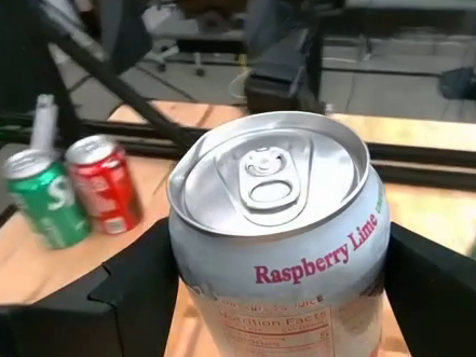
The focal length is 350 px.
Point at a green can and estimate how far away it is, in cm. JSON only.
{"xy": [39, 187], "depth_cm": 38.4}
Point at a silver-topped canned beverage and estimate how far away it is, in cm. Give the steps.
Position in the image: (280, 208)
Edges: (172, 240), (388, 240)
Size in the image = 388 - 172 = 216 px
Real size ≈ 5.4 cm
Distance = focal length × real size / size in the image = 350 × 5.4 / 216 = 8.8 cm
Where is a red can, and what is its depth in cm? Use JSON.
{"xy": [94, 156], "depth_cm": 39.7}
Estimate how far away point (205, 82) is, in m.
2.752
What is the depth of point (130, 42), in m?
0.199
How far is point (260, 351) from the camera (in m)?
0.090
